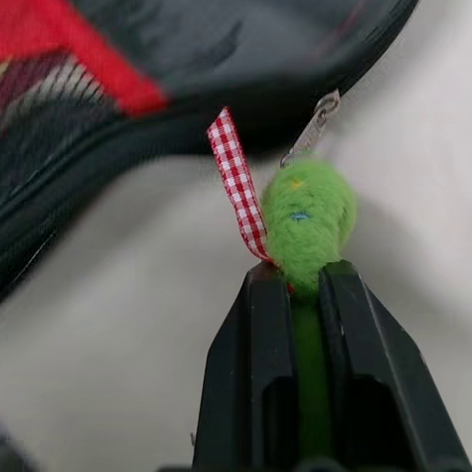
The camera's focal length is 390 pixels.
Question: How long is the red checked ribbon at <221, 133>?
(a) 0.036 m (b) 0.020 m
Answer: a

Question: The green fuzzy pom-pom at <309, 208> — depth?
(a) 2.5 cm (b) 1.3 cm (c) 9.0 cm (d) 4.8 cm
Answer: c

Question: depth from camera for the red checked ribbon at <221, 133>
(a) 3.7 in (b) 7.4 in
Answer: a

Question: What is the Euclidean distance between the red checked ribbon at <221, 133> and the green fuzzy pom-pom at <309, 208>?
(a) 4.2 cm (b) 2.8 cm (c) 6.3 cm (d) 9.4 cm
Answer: b

